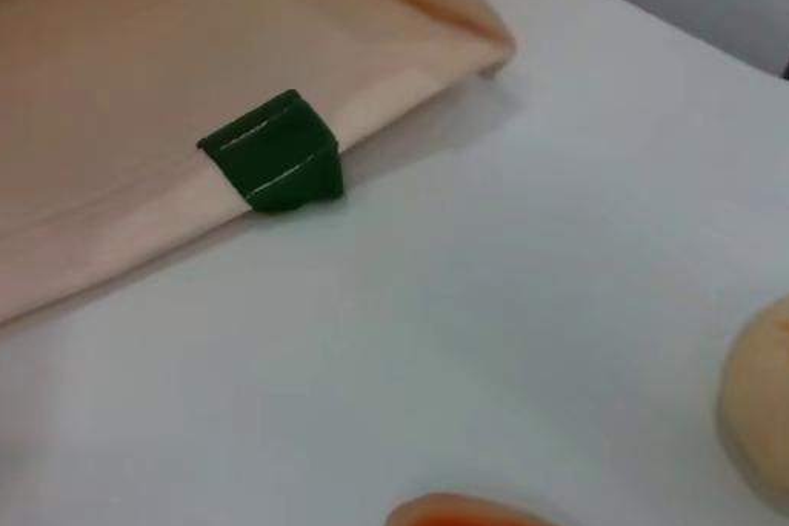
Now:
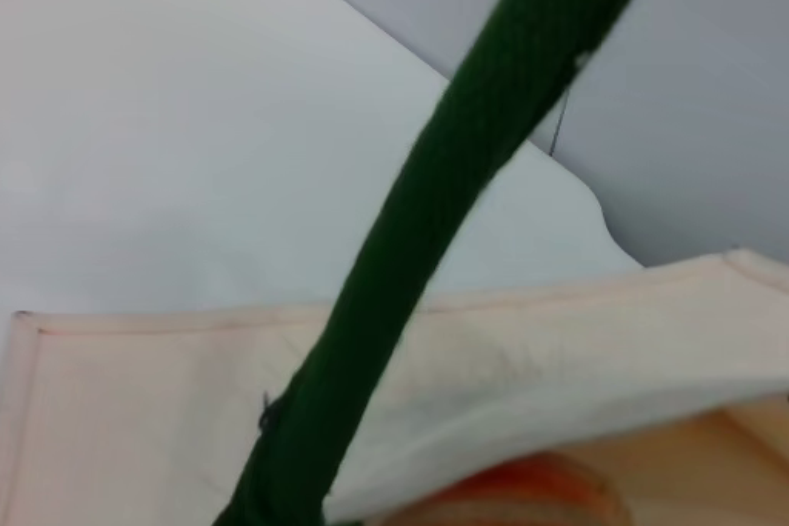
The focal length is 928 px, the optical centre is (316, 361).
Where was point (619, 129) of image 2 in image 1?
out of view
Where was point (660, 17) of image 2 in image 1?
out of view
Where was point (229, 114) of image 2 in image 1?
out of view
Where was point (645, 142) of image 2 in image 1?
out of view
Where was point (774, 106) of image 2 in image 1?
out of view
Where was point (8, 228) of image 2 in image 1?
out of view
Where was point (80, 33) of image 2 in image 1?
out of view
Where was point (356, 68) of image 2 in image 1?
out of view
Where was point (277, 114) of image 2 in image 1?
out of view
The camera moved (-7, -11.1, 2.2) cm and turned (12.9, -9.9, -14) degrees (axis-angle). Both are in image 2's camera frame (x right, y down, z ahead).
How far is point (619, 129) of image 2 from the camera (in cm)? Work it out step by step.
Match in image 1: out of view, so can't triangulate
Depth by eye ≈ 52.3 cm
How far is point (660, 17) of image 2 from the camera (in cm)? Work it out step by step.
Match in image 1: out of view, so can't triangulate
Depth by eye ≈ 47.6 cm
